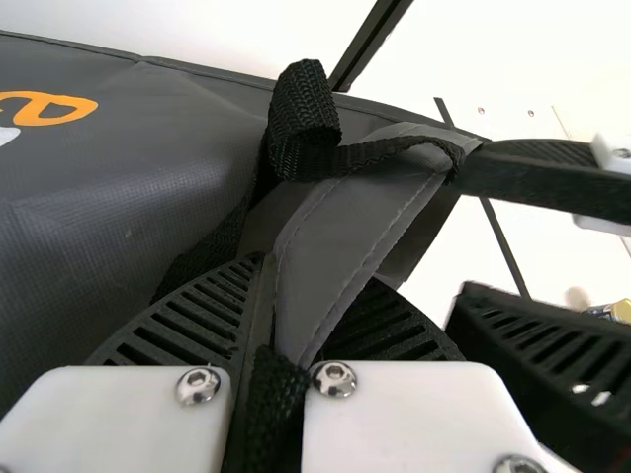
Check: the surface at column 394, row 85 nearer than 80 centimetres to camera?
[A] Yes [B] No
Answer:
A
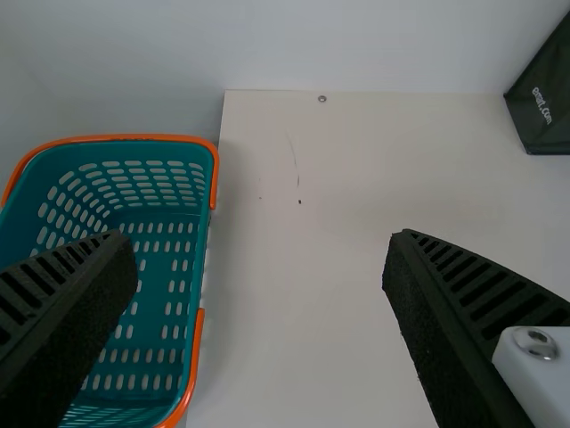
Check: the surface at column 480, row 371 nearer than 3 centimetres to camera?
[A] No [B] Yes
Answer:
A
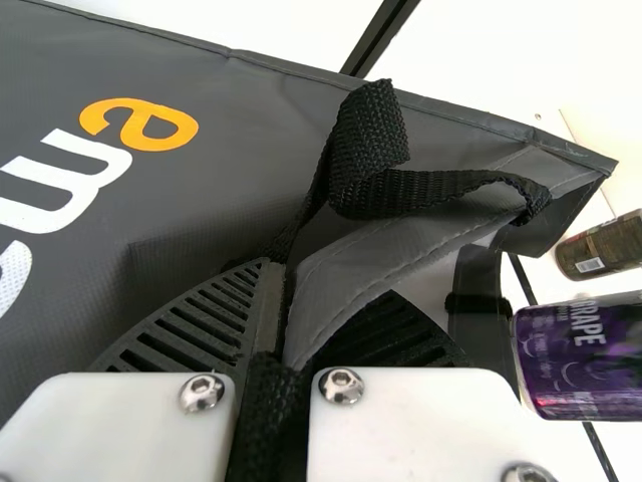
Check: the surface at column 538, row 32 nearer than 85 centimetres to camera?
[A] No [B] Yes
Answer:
B
